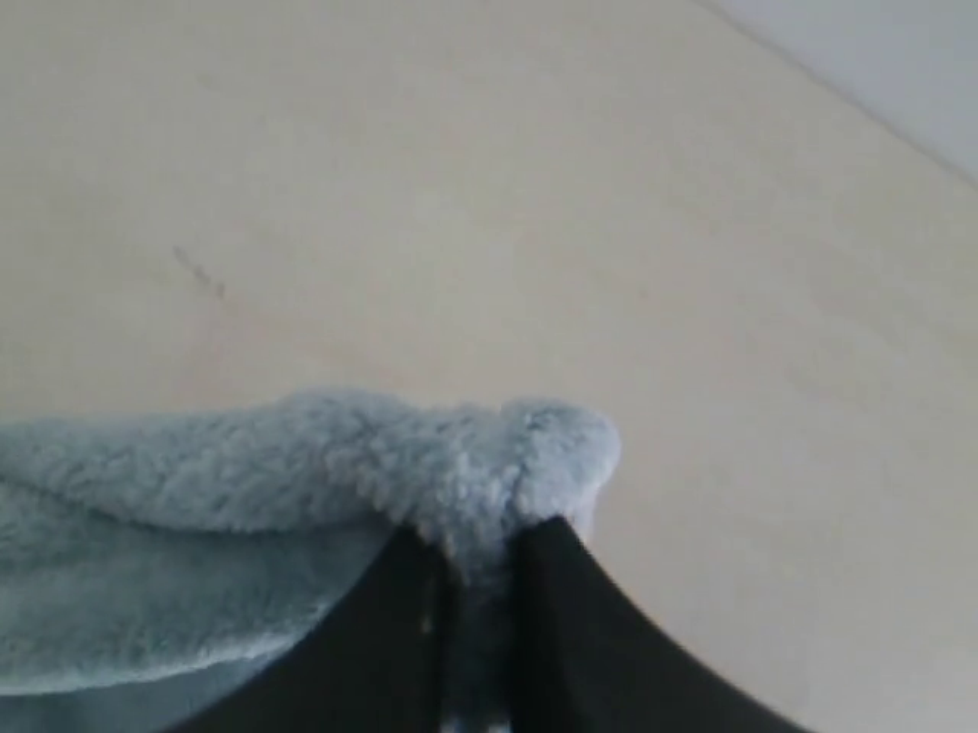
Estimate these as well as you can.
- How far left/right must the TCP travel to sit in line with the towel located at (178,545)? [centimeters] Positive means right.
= -6
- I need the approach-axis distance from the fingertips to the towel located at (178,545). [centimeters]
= 2
